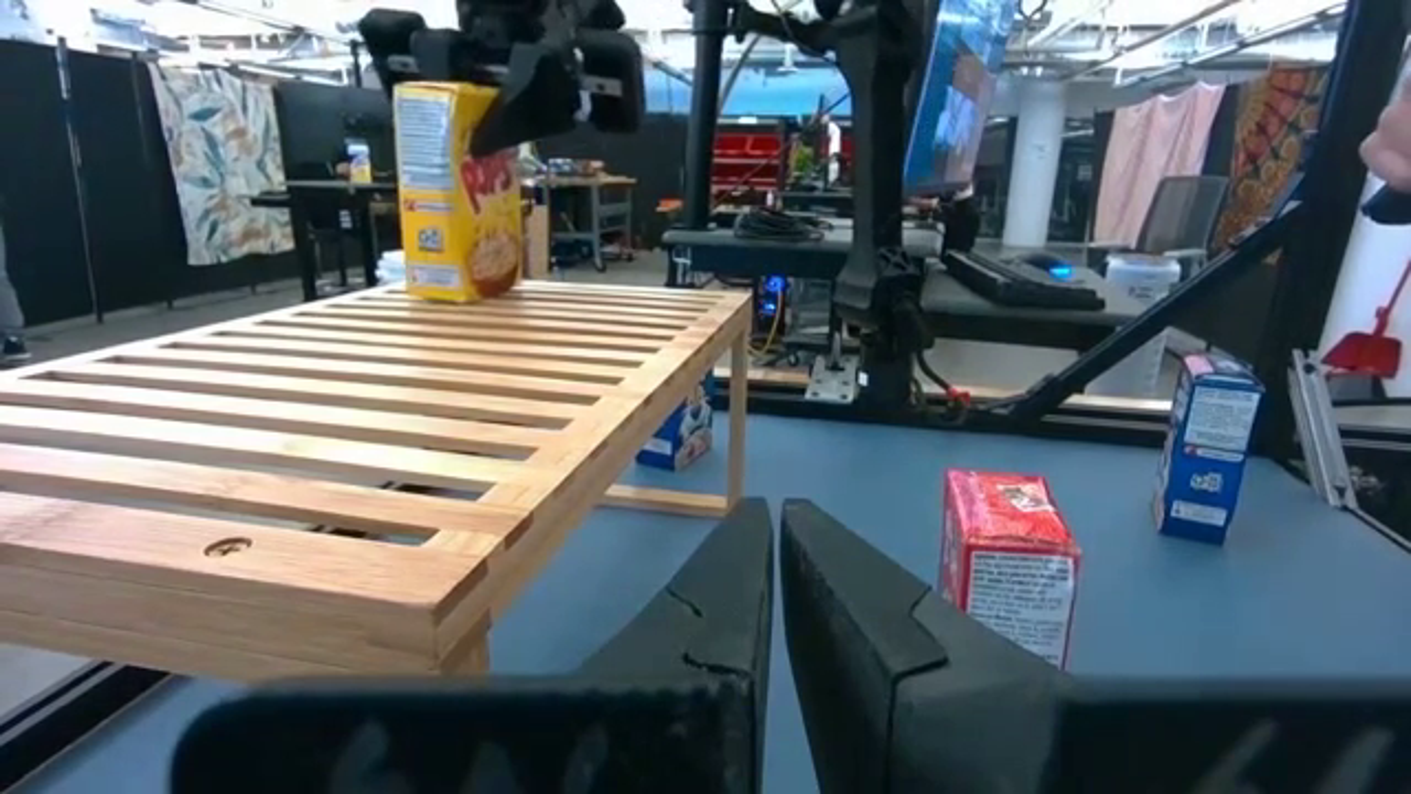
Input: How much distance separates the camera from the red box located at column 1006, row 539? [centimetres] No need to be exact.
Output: 26
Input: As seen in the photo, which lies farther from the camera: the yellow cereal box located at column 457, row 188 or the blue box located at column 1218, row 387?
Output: blue box
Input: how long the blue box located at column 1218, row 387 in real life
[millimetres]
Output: 133
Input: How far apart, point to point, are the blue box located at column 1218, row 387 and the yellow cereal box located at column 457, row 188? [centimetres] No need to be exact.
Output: 52
